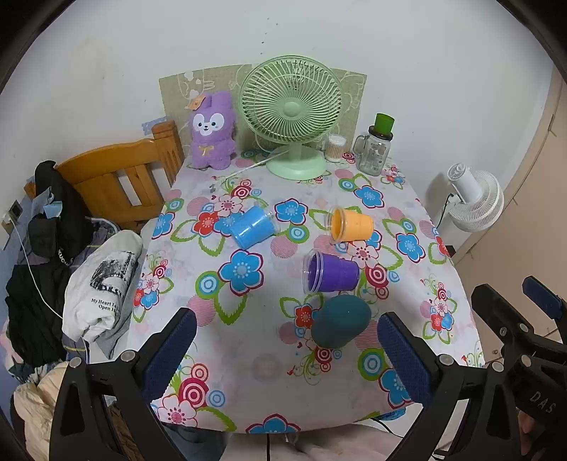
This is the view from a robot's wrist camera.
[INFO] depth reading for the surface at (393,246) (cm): 44.2
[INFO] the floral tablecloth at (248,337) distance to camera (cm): 32.5
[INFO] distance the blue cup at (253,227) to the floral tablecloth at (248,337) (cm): 19.1
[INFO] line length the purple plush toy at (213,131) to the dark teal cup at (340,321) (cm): 53.7
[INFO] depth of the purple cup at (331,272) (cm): 33.0
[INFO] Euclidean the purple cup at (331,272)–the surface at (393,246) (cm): 20.6
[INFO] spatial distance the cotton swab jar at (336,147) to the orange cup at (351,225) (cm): 31.9
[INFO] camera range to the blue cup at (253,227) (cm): 38.9
